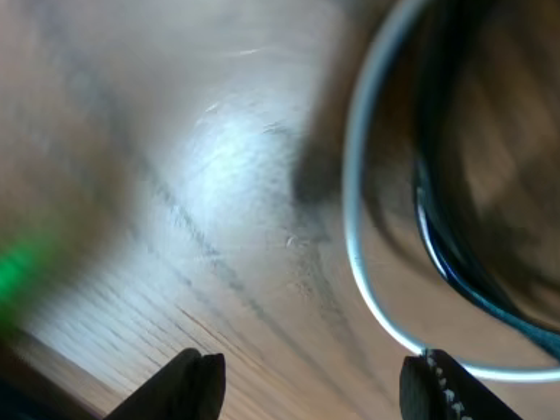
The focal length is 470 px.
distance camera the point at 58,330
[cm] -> about 16.8 cm
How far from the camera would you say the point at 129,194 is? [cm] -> about 12.1 cm
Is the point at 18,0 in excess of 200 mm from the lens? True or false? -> false
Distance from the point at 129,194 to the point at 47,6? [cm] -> about 4.5 cm
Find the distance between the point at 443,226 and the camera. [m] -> about 0.104 m
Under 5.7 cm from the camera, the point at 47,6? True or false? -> false
